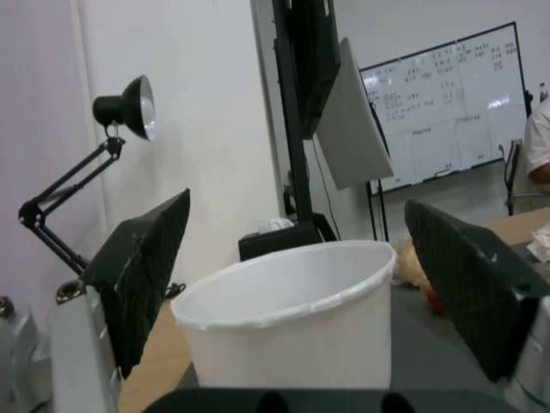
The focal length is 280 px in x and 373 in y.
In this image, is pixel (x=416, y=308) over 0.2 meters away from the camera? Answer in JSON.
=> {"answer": true}
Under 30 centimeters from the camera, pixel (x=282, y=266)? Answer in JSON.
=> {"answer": false}
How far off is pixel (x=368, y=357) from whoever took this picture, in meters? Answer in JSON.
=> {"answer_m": 0.223}
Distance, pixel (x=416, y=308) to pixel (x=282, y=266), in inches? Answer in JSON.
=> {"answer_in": 7.3}
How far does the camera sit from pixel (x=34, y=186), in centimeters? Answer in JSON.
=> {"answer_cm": 83.5}
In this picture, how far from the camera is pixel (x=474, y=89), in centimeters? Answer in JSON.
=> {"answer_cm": 266.8}
